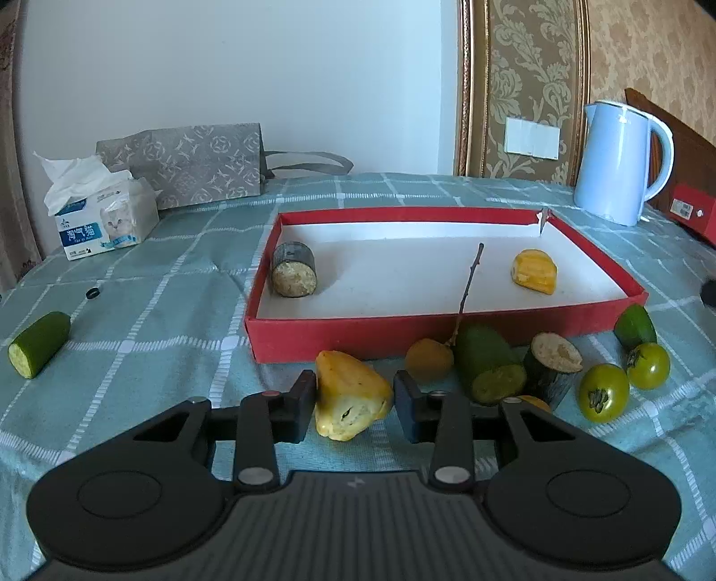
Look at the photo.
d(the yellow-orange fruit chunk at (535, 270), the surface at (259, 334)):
23.1 centimeters.
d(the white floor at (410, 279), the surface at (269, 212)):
24.3 centimeters.
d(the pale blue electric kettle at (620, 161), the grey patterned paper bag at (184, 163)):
76.0 centimeters.
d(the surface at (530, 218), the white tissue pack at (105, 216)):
53.3 centimeters.
